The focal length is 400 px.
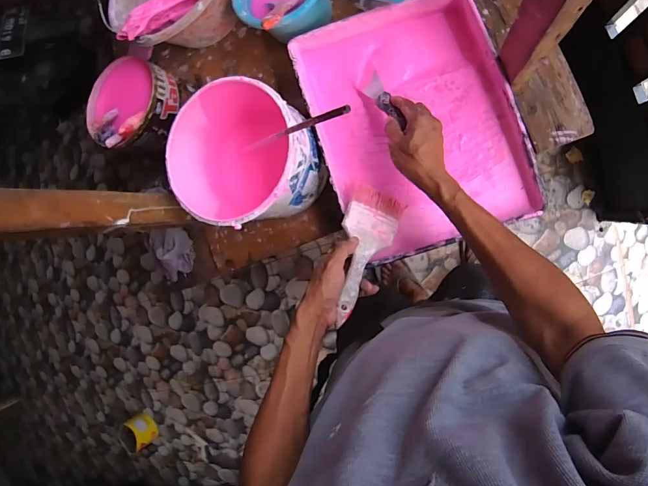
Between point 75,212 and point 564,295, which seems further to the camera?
point 75,212

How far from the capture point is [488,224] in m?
0.384

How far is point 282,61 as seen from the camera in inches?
24.69

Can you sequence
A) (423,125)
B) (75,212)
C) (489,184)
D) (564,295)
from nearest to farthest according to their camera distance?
(564,295) → (75,212) → (423,125) → (489,184)

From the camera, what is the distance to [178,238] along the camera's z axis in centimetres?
64.6

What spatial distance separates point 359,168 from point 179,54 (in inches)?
17.19

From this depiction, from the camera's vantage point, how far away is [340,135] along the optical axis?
0.569 metres

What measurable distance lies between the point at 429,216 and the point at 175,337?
1.400m

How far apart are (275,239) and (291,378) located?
0.273 metres

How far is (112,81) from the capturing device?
56.9 centimetres

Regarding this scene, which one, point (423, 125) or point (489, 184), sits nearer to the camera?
point (423, 125)

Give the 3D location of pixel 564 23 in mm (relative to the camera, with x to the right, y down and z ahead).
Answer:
(215, -202, 278)

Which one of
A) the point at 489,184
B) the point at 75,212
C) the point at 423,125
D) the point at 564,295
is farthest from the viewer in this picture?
the point at 489,184

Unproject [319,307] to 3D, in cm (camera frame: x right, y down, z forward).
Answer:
(-0.6, 7.7, 47.3)

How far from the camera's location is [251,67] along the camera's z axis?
0.647 metres

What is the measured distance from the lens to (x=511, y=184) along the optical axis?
518 mm

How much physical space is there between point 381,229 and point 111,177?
1.642 metres

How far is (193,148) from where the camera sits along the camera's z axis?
52.8 centimetres

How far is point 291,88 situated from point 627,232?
126.4 cm

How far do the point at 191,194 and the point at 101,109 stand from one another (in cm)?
26.9

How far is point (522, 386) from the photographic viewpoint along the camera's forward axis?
285 mm

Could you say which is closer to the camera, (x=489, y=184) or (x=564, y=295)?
(x=564, y=295)

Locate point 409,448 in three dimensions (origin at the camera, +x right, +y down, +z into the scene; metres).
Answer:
(0.058, 0.151, 0.261)
